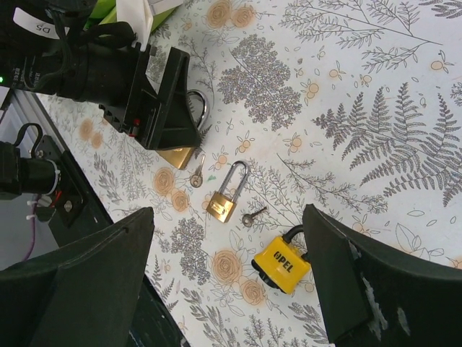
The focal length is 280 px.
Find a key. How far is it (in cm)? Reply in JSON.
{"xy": [247, 218], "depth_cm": 32.4}
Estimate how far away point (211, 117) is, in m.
0.365
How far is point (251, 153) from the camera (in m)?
0.331
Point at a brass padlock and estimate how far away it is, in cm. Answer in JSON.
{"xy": [221, 206], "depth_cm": 33.0}
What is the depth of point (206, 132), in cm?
36.7
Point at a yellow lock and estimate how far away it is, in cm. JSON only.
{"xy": [281, 265], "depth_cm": 27.2}
